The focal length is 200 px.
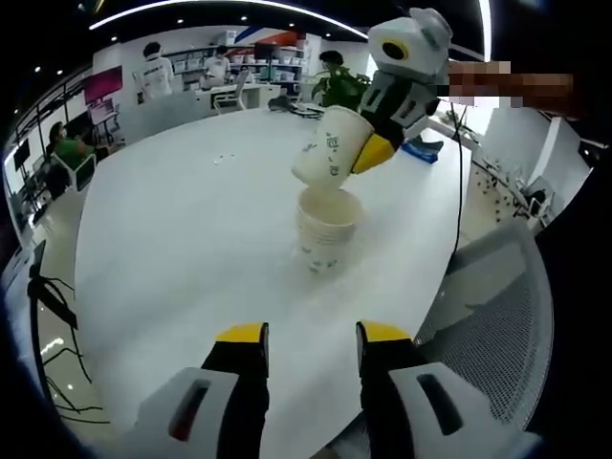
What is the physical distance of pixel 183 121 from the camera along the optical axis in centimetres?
77.9

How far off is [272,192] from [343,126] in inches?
10.38

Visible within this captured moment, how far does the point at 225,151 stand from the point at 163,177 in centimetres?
20.8

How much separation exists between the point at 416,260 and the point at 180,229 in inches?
17.05

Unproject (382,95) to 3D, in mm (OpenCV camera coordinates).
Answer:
(79, -147, 178)

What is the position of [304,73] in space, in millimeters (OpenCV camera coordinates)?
(-189, -4308, 4421)

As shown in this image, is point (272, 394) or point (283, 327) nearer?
point (272, 394)

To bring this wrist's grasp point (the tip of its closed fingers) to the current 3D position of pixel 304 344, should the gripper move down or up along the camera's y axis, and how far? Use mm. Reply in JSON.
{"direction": "down", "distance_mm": 89}

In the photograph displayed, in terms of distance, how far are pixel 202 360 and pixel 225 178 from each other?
39.0 centimetres

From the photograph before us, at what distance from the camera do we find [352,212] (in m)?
0.240

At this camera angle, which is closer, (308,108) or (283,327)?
(283,327)

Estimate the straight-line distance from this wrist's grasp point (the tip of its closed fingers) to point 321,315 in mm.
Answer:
136

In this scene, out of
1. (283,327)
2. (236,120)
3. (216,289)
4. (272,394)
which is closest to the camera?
(272,394)

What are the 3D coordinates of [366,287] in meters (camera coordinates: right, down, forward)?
(0.081, 0.087, 0.281)

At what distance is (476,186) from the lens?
2765 millimetres

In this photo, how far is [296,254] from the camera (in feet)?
1.019

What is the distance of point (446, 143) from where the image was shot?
1128 millimetres

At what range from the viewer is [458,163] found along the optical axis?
0.826 metres

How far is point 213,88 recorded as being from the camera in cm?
240.9

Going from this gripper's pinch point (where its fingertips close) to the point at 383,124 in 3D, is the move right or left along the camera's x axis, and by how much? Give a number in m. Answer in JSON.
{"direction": "right", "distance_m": 0.079}

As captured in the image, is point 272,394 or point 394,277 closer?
point 272,394

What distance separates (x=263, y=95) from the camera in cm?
267.5

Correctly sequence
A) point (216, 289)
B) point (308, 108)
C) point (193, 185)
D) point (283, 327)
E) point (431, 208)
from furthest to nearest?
point (308, 108) → point (431, 208) → point (193, 185) → point (216, 289) → point (283, 327)

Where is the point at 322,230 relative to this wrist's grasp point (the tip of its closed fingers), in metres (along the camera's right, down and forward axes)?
(0.014, -0.048, 0.087)

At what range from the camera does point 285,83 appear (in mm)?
4352

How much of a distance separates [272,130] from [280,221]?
0.528 m

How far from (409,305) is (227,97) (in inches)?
119.50
